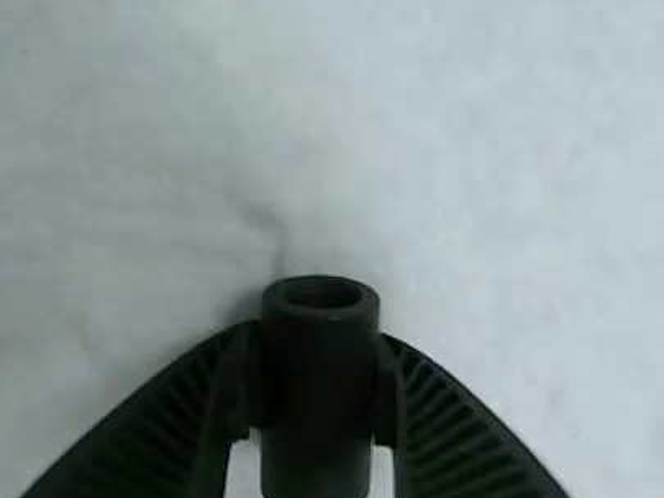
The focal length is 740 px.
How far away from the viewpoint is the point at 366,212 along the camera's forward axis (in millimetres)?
156

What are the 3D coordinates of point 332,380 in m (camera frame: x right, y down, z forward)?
(0.000, 0.023, 0.127)

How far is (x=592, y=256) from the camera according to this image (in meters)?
0.16

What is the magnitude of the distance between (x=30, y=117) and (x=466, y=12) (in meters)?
0.09

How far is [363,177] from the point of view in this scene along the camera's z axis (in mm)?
154

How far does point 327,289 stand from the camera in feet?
0.45

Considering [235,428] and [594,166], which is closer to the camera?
[235,428]

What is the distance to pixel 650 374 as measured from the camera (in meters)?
0.17

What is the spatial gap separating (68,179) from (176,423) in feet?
0.21

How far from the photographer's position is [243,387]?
4.83 inches

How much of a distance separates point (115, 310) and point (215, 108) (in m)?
0.05

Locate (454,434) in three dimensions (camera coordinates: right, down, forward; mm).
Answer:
(18, 27, 106)

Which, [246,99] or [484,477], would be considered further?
[246,99]

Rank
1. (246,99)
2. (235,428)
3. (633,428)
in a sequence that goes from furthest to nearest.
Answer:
(633,428) > (246,99) > (235,428)

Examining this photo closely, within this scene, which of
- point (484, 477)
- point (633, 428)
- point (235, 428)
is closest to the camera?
point (484, 477)

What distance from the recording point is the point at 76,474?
3.83 inches

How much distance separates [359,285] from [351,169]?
0.095ft

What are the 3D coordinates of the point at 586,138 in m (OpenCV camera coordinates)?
(0.054, -0.023, 0.156)

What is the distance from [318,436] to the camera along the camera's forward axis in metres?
0.13

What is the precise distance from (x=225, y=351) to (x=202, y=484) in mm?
30

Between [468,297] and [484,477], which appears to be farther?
[468,297]

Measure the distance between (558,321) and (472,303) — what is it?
0.02m

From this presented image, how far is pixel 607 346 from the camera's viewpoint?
16.7cm
